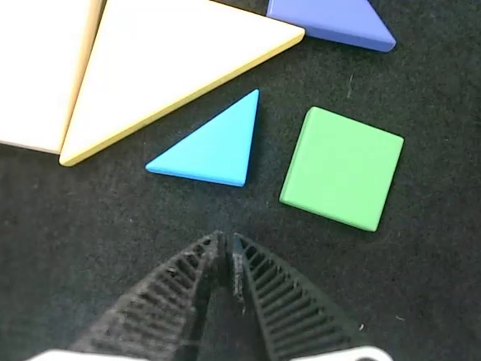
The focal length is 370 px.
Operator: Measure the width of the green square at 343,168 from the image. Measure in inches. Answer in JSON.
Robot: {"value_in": 1.4}
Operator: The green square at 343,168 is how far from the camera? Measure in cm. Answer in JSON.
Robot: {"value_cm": 13.0}
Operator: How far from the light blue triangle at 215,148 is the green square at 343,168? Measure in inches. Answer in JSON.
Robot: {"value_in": 1.8}
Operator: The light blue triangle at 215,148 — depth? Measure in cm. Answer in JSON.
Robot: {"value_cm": 12.8}
